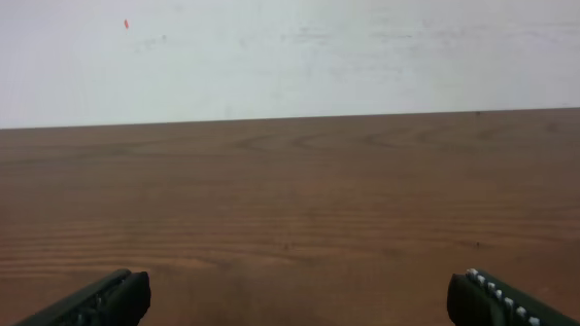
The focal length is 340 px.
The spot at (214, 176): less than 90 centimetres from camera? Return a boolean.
True
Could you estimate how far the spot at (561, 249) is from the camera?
31.9 centimetres.
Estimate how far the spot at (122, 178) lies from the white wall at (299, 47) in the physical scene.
33.0 centimetres.
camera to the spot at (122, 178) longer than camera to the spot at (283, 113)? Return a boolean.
False
